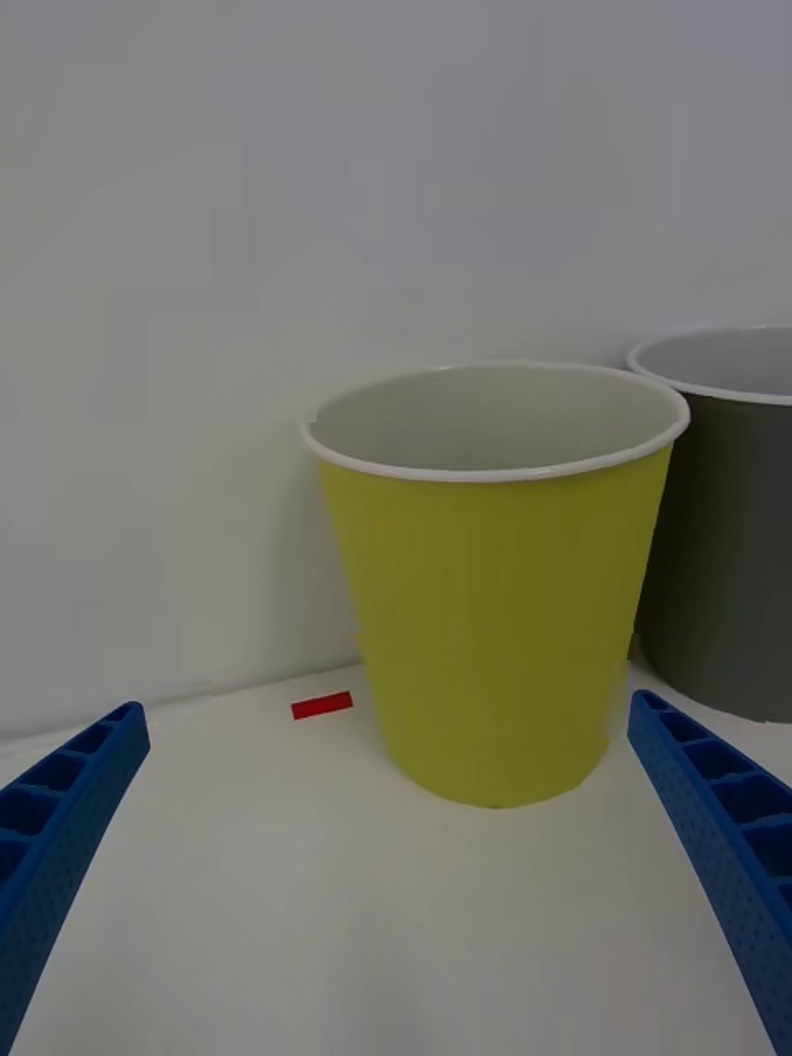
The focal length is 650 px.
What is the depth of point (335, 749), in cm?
45.2
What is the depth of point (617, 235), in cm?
44.8
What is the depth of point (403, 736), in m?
0.403
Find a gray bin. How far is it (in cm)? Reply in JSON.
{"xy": [716, 603], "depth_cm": 41.5}
